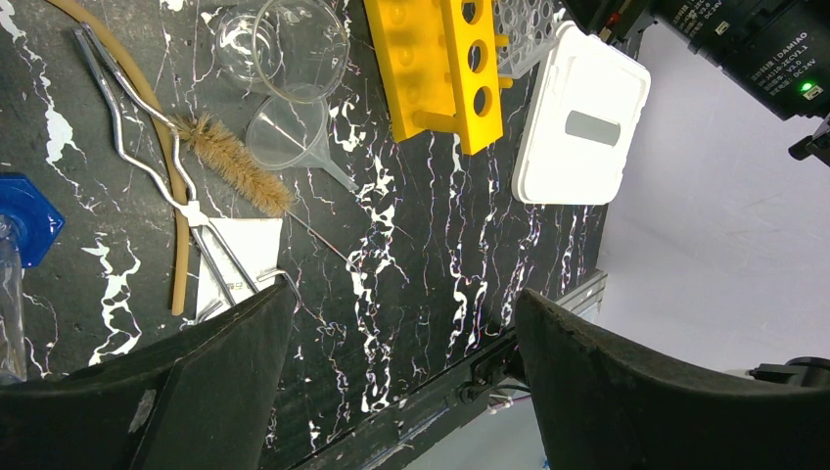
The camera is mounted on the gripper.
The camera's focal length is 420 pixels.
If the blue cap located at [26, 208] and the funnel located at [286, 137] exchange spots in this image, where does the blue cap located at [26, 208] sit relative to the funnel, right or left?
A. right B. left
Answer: A. right
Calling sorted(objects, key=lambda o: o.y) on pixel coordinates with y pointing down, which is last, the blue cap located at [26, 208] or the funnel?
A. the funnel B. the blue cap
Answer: B. the blue cap
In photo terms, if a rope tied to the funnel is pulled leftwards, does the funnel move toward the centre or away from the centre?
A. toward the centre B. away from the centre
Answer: B. away from the centre
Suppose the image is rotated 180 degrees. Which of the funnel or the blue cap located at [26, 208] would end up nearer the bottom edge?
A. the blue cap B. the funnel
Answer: B. the funnel
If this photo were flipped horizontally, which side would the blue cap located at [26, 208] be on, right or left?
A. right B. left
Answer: A. right
